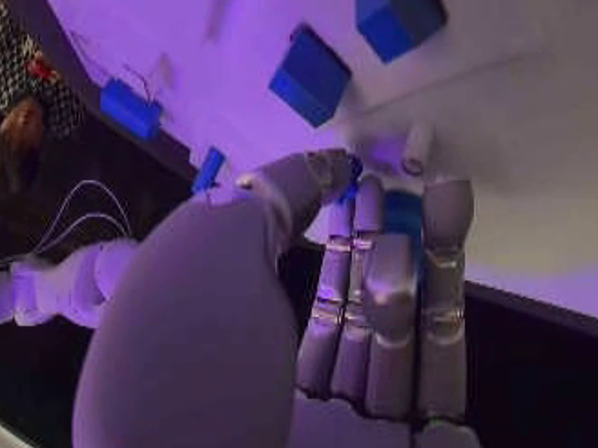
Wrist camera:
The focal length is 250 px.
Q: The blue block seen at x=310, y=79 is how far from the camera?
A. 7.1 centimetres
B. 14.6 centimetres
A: A. 7.1 centimetres
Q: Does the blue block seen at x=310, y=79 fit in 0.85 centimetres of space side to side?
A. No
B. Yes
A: A. No
